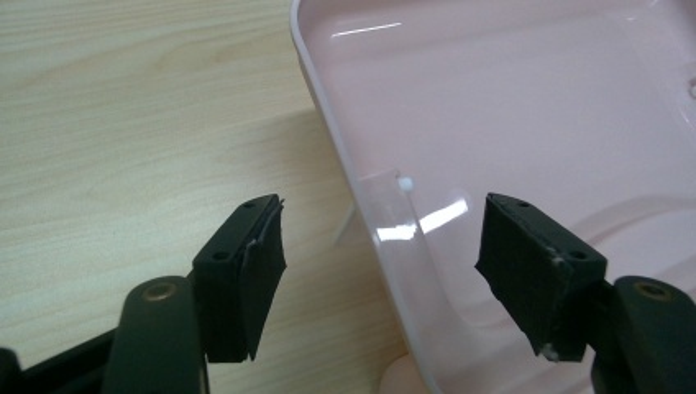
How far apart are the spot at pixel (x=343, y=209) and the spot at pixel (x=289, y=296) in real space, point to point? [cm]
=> approximately 6.1 centimeters
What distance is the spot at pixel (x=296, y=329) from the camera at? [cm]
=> approximately 20.4 centimeters
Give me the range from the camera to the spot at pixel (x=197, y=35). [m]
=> approximately 0.213 meters
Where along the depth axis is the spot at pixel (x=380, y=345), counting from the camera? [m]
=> approximately 0.214 meters
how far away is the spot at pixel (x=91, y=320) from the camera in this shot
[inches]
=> approximately 7.1 inches
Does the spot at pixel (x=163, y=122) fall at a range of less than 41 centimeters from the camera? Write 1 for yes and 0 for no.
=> 1
